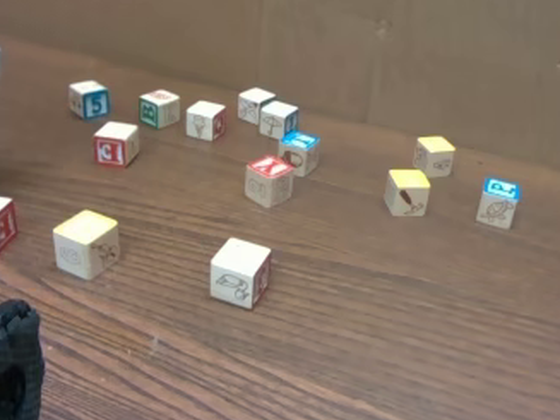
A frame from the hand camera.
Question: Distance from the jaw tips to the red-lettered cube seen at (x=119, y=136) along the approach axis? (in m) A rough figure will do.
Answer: 0.37 metres

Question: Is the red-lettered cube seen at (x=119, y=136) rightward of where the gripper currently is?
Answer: No

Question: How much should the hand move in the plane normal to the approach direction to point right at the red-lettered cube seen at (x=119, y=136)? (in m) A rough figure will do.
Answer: Left: 0.19 metres; down: 0.14 metres

